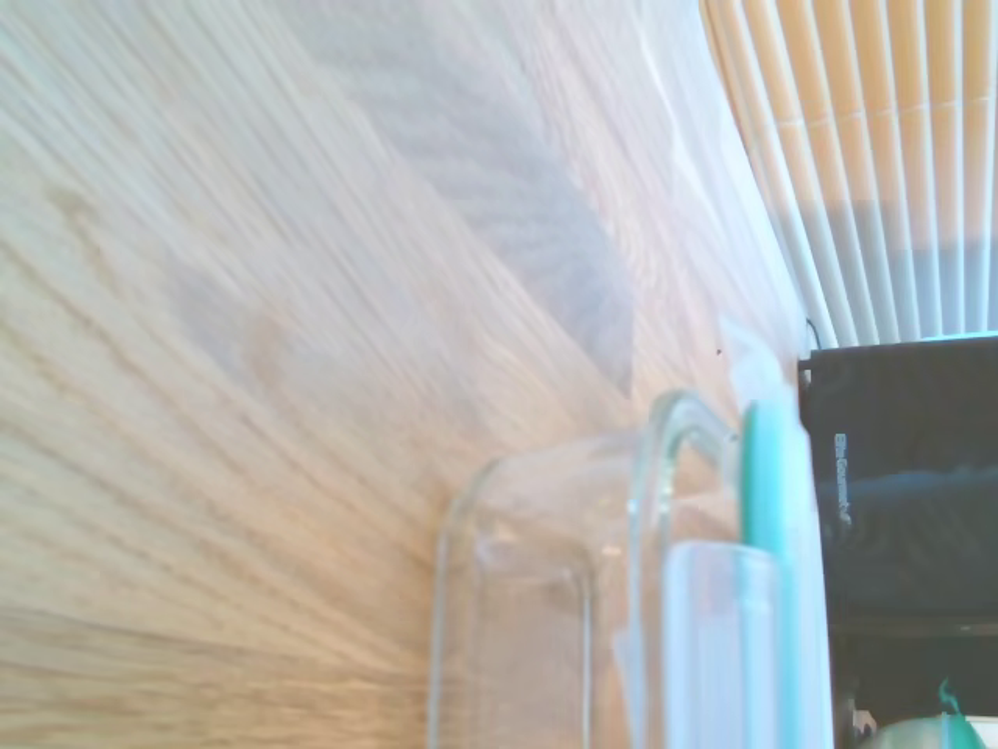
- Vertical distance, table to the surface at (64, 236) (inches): 0.0
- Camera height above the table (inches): 3.8
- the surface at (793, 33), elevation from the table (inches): 1.4
